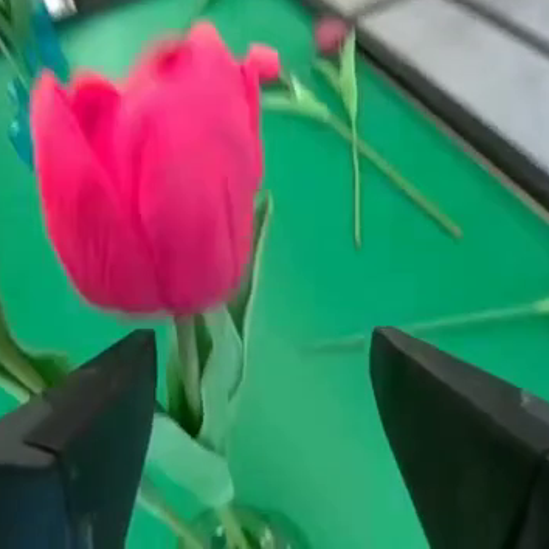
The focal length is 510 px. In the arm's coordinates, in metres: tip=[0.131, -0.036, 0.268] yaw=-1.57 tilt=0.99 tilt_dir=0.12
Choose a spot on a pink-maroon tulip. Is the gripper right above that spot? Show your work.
Pink-maroon tulip: at (148, 143)
Going straight down, the gripper lands at: (307, 535)
Gap right in the image ≈ -0.016 m
Gap up in the image ≈ 0.026 m
Image right, in the arm's axes = (cos(yaw), sin(yaw)) = (cos(-1.57), sin(-1.57)) = (0.001, -1.000)
Image up, in the arm's axes = (-sin(yaw), cos(yaw)) = (1.000, 0.001)
Move = gap right × image right + gap up × image up = -0.016 × (0.001, -1.000) + 0.026 × (1.000, 0.001) = (0.026, 0.016) m
Target = tip + move = (0.131, -0.036) + (0.026, 0.016) = (0.157, -0.020) m
Distance to move = √(0.026² + 0.016²) = 0.031 m
Lined up (within 0.02 m)? 0.031 ≥ 0.02, so no
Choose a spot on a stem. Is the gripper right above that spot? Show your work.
Stem: at (189, 341)
Going straight down, the gripper lands at: (307, 535)
Gap right in the image ≈ -0.019 m
Gap up in the image ≈ 0.011 m
Image right, in the arm's axes = (cos(yaw), sin(yaw)) = (cos(-1.57), sin(-1.57)) = (0.001, -1.000)
Image up, in the arm's axes = (-sin(yaw), cos(yaw)) = (1.000, 0.001)
Move = gap right × image right + gap up × image up = -0.019 × (0.001, -1.000) + 0.011 × (1.000, 0.001) = (0.011, 0.019) m
Target = tip + move = (0.131, -0.036) + (0.011, 0.019) = (0.142, -0.017) m
Distance to move = √(0.011² + 0.019²) = 0.022 m
Lined up (within 0.02 m)? 0.022 ≥ 0.02, so no
